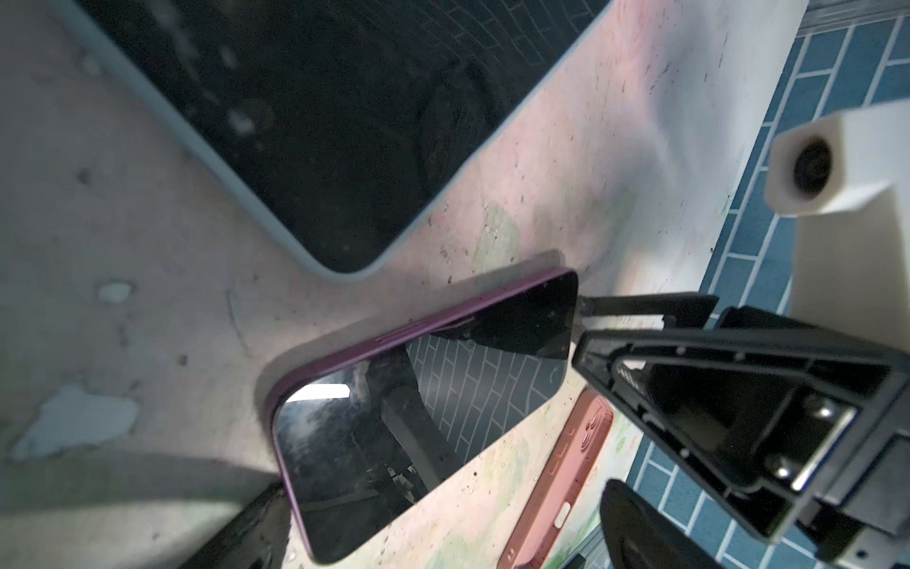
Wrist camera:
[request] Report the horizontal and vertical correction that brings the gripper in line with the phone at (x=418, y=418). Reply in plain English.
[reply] Just 0.008 metres to the left and 0.002 metres up.
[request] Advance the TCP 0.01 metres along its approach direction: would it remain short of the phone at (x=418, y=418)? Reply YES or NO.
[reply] YES.
